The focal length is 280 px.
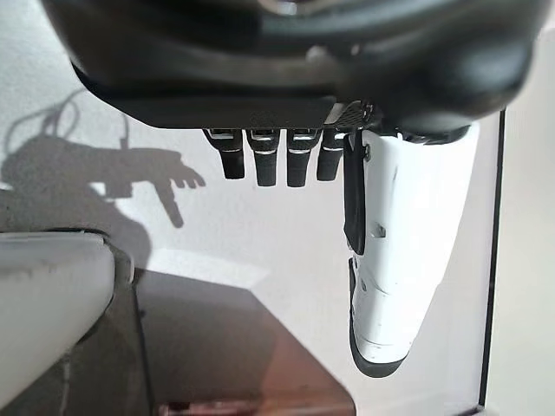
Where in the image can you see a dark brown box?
[217,355]

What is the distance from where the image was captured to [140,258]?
58.8 cm

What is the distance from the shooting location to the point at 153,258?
0.601m

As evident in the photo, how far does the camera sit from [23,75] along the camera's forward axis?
18.41 inches

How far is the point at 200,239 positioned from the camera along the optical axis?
654 mm

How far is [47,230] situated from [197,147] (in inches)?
12.34

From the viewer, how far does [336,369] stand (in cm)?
95.6

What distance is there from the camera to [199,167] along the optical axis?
0.636 metres

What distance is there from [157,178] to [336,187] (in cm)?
50.7

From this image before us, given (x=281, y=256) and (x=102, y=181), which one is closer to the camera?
(x=102, y=181)

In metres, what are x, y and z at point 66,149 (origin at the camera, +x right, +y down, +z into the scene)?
(-0.394, -0.097, 0.507)

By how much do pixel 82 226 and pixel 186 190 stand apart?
200 millimetres

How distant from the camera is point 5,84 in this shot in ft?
1.498

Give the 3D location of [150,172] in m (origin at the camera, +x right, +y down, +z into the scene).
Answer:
(-0.279, -0.065, 0.584)

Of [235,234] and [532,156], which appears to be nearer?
[235,234]

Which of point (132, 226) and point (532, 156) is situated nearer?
point (132, 226)

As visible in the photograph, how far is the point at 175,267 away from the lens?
62.7 centimetres

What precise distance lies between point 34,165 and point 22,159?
18 millimetres
